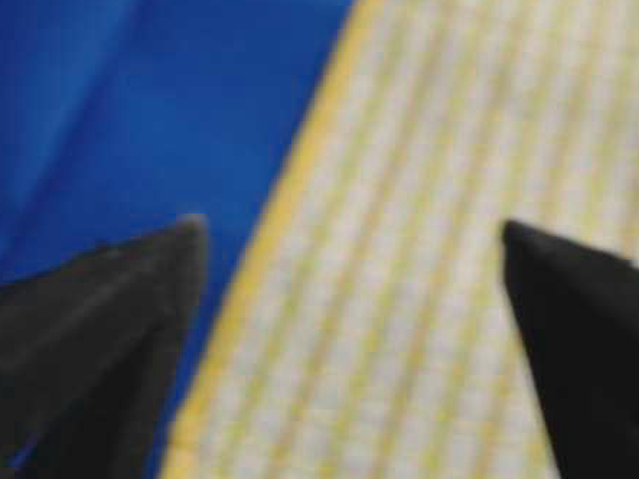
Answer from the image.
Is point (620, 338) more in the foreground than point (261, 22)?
yes

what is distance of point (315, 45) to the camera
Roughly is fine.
327 millimetres

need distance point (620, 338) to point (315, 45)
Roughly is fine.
238 millimetres

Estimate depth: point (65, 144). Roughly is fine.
305 millimetres

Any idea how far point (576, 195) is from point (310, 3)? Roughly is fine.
121 millimetres

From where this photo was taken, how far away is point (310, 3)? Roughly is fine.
337 millimetres

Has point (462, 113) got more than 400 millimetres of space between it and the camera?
no

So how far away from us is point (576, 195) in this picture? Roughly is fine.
295 millimetres

